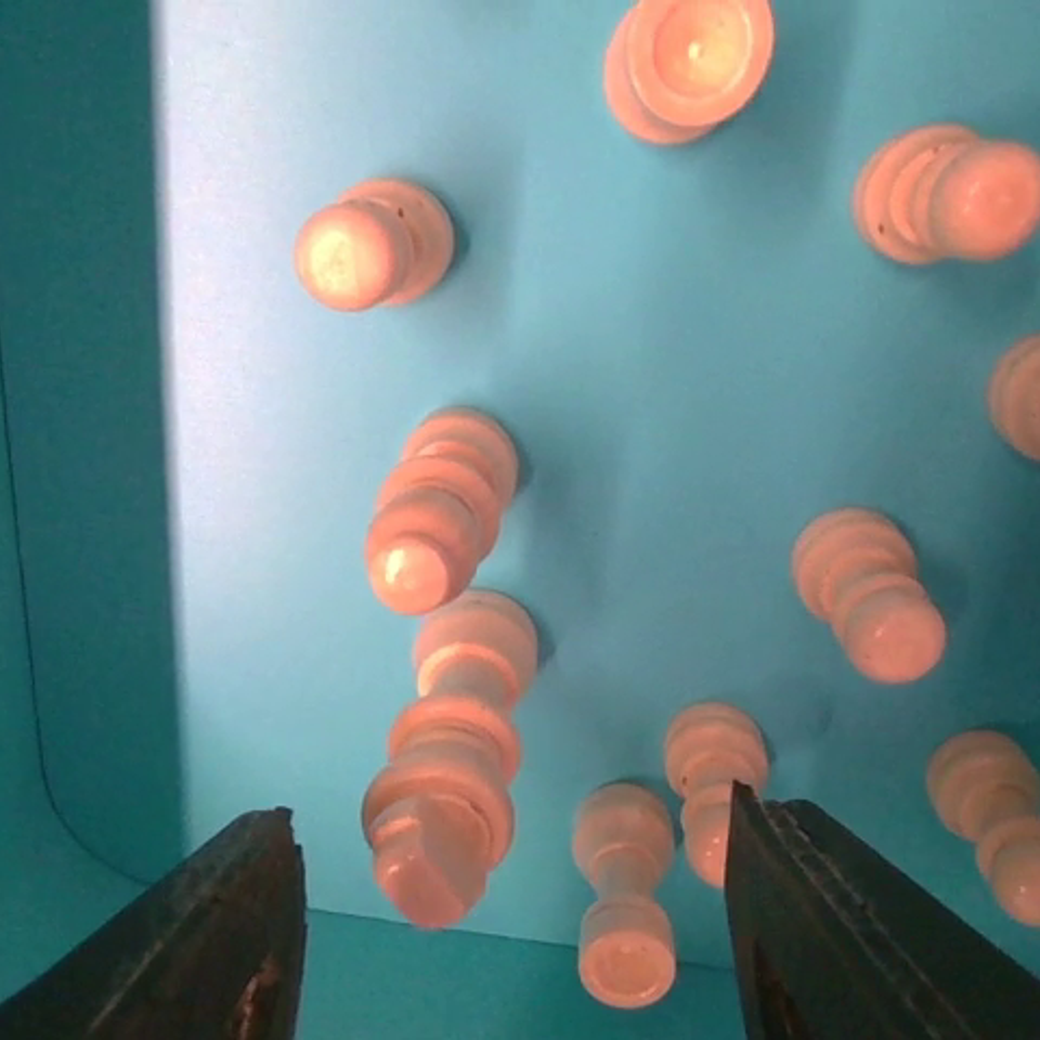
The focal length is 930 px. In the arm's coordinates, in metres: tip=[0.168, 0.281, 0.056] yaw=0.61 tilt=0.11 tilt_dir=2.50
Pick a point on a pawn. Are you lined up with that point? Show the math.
Pawn: pixel (947, 185)
Spot straight below the gripper: (540, 771)
Offset right in the image ~ 0.041 m
Offset up in the image ~ 0.064 m
Image right, in the arm's axes = (cos(yaw), sin(yaw)) = (cos(0.61), sin(0.61)) = (0.820, 0.573)
Image up, in the arm's axes = (-sin(yaw), cos(yaw)) = (-0.573, 0.820)
Move = offset right * image right + offset up * image up = 0.041 * (0.820, 0.573) + 0.064 * (-0.573, 0.820) = (-0.003, 0.076) m
Target = tip + move = (0.168, 0.281) + (-0.003, 0.076) = (0.165, 0.357) m
Distance to move = sqrt((-0.003)**2 + 0.076**2) = 0.076 m
Lined up (within 0.02 m)? 0.076 >= 0.02, so no
